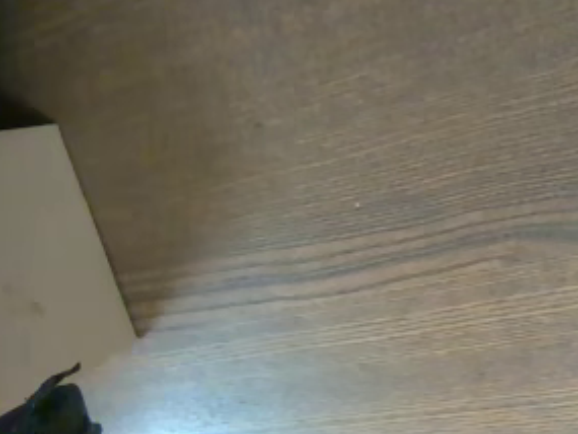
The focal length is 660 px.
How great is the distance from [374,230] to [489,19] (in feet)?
0.383

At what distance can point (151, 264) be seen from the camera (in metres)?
0.396

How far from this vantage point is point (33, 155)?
15.03 inches

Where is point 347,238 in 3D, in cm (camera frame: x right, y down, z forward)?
(3.1, 1.1, 33.7)

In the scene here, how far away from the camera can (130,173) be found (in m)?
0.388

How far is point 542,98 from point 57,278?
26.2cm

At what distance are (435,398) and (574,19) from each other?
0.199 m

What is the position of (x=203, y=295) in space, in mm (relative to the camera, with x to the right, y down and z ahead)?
(-45, 43, 385)

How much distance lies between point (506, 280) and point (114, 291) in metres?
0.223

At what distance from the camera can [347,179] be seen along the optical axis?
1.080 feet

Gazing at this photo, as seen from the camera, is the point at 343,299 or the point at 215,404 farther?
the point at 215,404

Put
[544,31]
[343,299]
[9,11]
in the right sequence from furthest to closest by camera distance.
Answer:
[9,11], [343,299], [544,31]

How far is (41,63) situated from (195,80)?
0.326 ft

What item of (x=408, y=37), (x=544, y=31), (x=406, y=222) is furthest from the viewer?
(x=406, y=222)

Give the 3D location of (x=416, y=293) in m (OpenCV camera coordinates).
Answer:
(0.065, 0.038, 0.327)

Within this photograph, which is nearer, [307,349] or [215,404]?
[307,349]

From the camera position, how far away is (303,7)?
0.318m

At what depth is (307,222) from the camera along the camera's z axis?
34.5 cm

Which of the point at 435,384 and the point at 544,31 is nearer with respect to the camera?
the point at 544,31

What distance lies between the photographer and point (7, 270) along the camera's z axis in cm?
35.0

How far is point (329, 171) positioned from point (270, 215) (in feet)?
0.139

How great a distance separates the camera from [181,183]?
37.4 centimetres

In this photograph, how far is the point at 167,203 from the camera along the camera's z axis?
1.252ft
